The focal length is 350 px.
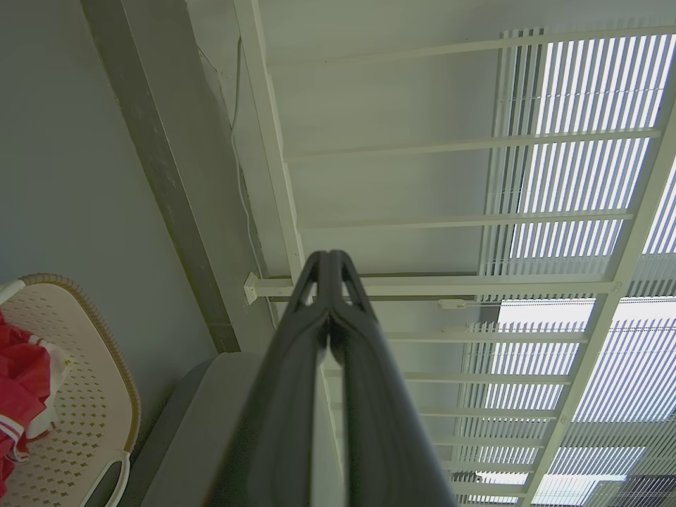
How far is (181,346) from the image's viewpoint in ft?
2.587

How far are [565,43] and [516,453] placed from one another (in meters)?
1.419

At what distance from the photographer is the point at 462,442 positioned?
53.08 inches

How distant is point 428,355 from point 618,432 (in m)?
0.876

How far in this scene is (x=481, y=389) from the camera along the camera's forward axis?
1.233 metres

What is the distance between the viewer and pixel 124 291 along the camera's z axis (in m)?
0.613

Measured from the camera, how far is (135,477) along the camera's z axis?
54.3 centimetres

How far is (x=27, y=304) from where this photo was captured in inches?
13.86

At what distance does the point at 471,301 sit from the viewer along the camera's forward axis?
1.047 metres

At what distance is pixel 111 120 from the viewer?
1.913ft

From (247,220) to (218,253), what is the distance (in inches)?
7.97

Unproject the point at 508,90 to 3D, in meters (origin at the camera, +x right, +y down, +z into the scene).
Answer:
(0.381, -0.366, 0.774)

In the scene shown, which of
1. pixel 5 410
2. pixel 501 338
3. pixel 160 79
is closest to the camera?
pixel 5 410

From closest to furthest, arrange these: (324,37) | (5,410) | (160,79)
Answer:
1. (5,410)
2. (160,79)
3. (324,37)

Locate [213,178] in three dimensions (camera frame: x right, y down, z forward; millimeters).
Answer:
(-304, -184, 817)

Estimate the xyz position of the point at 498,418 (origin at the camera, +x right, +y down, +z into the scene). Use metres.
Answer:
(0.573, 0.594, 1.276)

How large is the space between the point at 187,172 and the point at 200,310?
36.6 cm

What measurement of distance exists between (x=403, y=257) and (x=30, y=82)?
91.4 centimetres

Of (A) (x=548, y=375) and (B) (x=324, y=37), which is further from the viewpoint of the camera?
(A) (x=548, y=375)

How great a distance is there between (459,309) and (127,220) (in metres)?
0.962

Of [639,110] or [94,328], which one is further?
[639,110]

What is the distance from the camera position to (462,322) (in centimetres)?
114.3

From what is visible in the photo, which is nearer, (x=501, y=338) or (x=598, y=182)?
(x=598, y=182)
